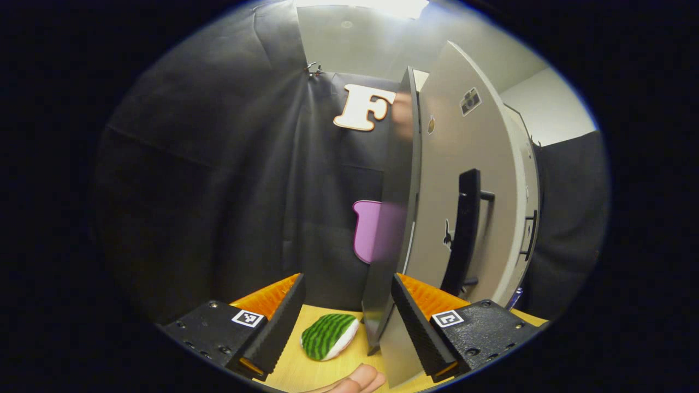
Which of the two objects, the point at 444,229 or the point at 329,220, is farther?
the point at 329,220

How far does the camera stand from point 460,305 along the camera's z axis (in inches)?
2.86

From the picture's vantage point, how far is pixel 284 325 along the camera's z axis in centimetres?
7.3

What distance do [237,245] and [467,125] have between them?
1.969 feet

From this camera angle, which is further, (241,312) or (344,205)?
(344,205)

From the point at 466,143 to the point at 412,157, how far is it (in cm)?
16.1

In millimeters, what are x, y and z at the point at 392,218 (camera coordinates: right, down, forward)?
(114, 54, 451)

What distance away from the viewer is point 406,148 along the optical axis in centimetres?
39.8

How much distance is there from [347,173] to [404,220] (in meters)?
0.41

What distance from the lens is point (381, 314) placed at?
32.6 cm

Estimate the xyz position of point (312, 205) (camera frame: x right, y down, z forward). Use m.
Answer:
(-0.147, 0.025, 0.686)

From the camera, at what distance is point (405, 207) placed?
13.98 inches

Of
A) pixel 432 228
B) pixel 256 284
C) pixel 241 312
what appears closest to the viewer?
pixel 241 312

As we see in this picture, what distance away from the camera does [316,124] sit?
0.70 meters

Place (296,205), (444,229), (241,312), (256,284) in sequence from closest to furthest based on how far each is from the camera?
1. (241,312)
2. (444,229)
3. (256,284)
4. (296,205)

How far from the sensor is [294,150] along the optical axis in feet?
2.14

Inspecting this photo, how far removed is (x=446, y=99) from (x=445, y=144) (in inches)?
4.24

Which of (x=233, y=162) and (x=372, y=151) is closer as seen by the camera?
(x=233, y=162)

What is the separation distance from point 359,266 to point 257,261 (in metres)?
0.41

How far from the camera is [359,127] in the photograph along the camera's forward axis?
0.69 m

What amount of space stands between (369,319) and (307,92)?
43.51 inches

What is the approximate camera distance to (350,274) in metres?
0.68

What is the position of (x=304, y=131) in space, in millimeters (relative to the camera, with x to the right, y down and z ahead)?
(-193, -340, 688)
